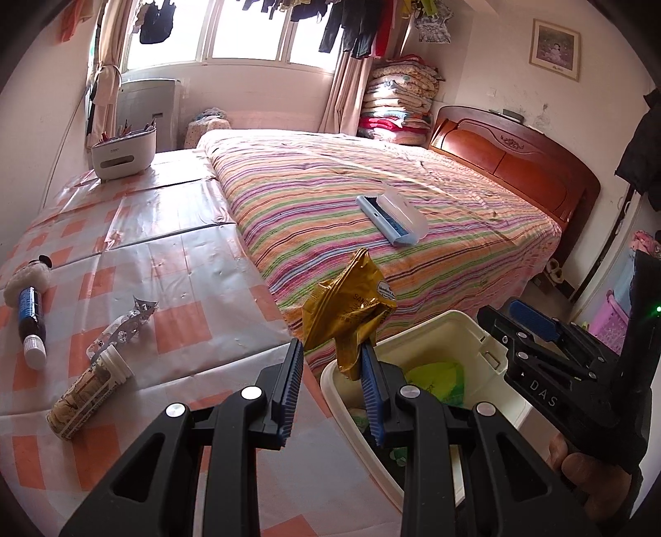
Of pixel column 229, row 365 and pixel column 388, row 242, which sits deeper in the scene? Use a full sentence. -> Comparing pixel column 388, row 242 and pixel column 229, row 365, the more distant object is pixel column 388, row 242.
What's the depth of pixel column 351, row 107 in this frame (mm)? Use a full sentence. -> By my estimate, pixel column 351, row 107 is 2256 mm from the camera.
what is distance of pixel column 438, row 110 to the camera
In mm, please. Use a full sentence. -> Pixel column 438, row 110 appears at a camera distance of 2042 mm.
Estimate the camera's range to pixel column 315, row 438. In mm, please. Use a full sentence. -> The camera sees pixel column 315, row 438 at a depth of 163 mm.
